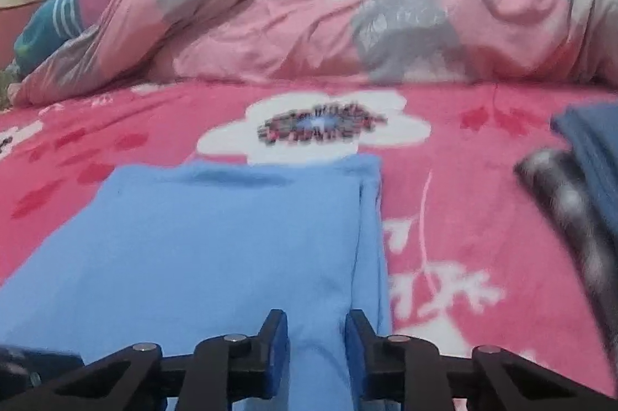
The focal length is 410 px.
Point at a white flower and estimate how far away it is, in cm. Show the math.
Position in the image: (234, 139)
Opposite edges: (203, 135), (419, 118)
Size in pixels = sqrt((419 - 203)^2 + (135 - 118)^2) = 217 px
Real size: about 24.3 cm
Depth = focal length * real size / size in pixels = 410 * 24.3 / 217 = 45.9 cm
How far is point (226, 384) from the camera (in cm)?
7.5
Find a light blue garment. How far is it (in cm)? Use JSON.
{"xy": [175, 258], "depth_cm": 21.9}
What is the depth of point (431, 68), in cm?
51.4
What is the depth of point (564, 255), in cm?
20.3
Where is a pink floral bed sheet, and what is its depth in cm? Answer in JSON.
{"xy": [479, 268], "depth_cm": 20.3}
